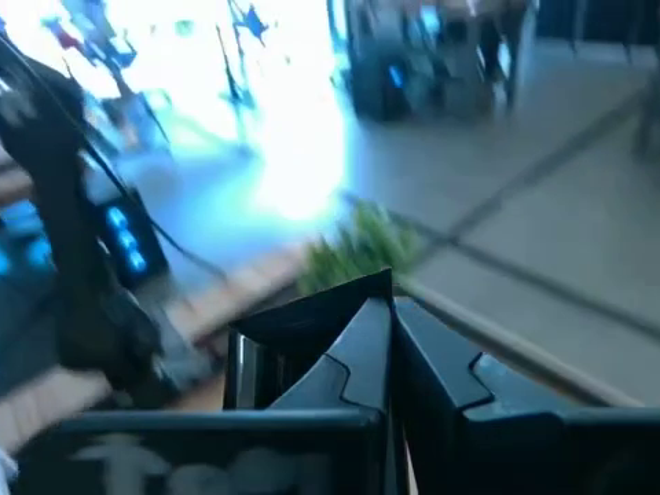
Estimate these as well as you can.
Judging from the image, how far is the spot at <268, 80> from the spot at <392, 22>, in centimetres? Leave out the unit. 159.4
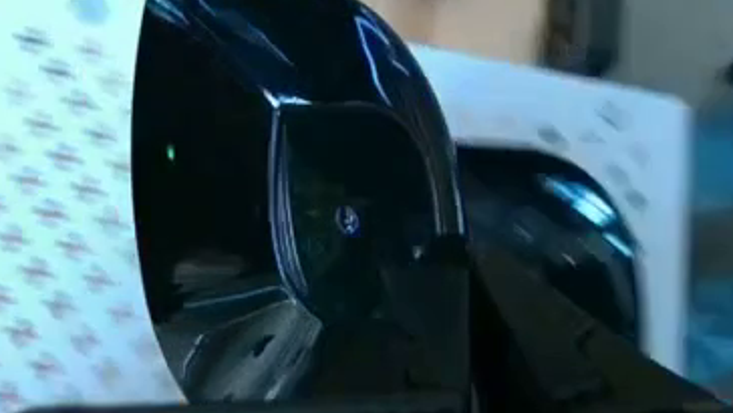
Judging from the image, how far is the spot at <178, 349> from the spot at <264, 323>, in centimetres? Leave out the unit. 2.2
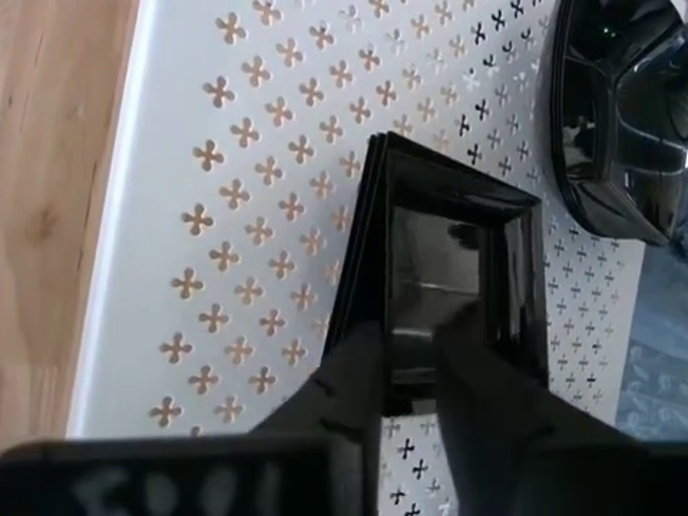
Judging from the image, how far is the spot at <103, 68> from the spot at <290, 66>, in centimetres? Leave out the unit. 16.1
